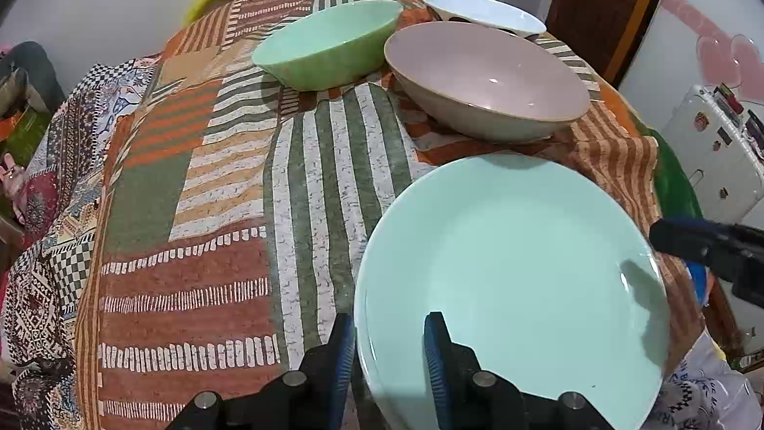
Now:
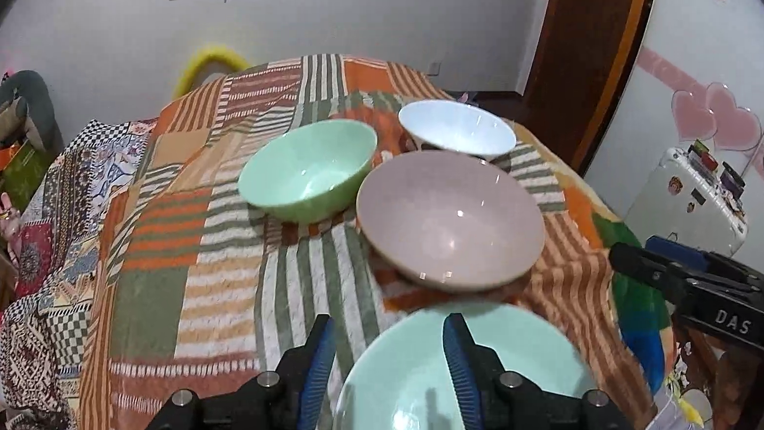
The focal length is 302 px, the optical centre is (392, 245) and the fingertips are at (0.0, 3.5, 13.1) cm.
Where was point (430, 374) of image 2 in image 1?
[474, 228]
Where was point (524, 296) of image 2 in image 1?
[571, 159]
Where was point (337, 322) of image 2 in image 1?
[362, 174]
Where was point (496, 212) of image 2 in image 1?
[532, 78]
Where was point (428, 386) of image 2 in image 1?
[473, 245]
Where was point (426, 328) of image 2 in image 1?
[468, 177]
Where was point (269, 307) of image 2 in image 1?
[282, 168]
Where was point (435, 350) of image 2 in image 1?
[480, 200]
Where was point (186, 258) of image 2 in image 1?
[190, 143]
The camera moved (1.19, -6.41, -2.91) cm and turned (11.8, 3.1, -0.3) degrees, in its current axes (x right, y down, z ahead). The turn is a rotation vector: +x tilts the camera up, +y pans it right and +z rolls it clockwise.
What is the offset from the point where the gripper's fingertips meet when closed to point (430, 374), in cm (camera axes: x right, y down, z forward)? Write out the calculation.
In image 1: (474, 228)
Lens distortion: too large to triangulate
Depth by eye ≈ 19.8 cm
Right of the camera ≈ 2.7 cm
Down from the camera ≈ 9.1 cm
From the fingertips = (right, down, depth) - fingertips = (2.7, 9.1, 19.8) - (0.0, 3.5, 13.1) = (2.7, 5.6, 6.7) cm
Would the fingertips close on that exact spot? no
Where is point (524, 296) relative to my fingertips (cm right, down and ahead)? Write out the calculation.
In image 1: (571, 159)
Lens distortion: too large to triangulate
Depth by eye ≈ 23.2 cm
Right of the camera ≈ 11.1 cm
Down from the camera ≈ 4.3 cm
From the fingertips = (right, down, depth) - fingertips = (11.1, 4.3, 23.2) - (0.0, 3.5, 13.1) = (11.1, 0.8, 10.1) cm
Would the fingertips close on that exact spot? no
